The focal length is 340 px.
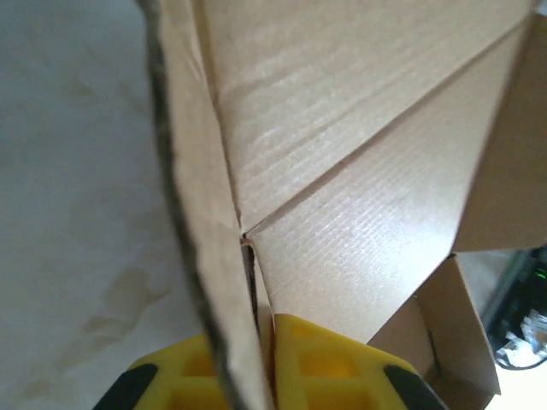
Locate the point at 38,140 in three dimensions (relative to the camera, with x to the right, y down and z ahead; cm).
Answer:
(-10.6, -3.1, 15.4)

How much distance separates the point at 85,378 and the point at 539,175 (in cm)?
24.1

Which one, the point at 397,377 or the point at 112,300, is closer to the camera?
the point at 397,377

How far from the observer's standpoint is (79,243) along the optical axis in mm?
164

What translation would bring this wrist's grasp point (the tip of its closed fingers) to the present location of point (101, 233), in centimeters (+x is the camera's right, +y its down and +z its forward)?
(-8.5, -2.1, 7.5)

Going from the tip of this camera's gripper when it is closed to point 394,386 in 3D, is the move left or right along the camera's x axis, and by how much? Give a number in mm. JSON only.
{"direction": "right", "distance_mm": 21}

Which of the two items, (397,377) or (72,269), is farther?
(72,269)

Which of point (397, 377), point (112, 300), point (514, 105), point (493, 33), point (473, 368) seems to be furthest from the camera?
point (473, 368)

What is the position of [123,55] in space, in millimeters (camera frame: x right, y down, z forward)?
(-74, -78, 171)

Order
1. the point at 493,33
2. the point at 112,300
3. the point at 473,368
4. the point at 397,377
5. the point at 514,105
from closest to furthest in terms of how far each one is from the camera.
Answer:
the point at 397,377 < the point at 493,33 < the point at 514,105 < the point at 112,300 < the point at 473,368

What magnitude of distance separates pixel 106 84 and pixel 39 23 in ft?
0.118

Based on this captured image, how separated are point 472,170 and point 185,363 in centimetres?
16.3

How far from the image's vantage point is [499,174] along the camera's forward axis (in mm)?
165

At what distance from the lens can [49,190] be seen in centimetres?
15.7

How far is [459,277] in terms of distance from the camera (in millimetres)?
232

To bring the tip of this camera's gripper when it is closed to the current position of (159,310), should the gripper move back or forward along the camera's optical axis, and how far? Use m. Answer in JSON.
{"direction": "forward", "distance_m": 0.092}

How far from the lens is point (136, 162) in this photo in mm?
177

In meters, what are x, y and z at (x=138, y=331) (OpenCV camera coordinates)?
(-0.070, 0.067, 0.180)

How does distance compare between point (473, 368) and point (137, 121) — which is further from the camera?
point (473, 368)

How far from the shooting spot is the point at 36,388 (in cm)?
15.7

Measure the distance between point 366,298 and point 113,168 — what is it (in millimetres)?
138

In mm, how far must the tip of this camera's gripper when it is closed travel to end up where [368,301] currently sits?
72

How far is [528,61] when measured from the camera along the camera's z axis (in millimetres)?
136

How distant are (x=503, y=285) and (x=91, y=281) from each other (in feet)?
1.410

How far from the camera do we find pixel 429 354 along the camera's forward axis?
0.957 ft

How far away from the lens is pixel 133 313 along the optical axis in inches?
7.03

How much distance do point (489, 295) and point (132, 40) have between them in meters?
0.419
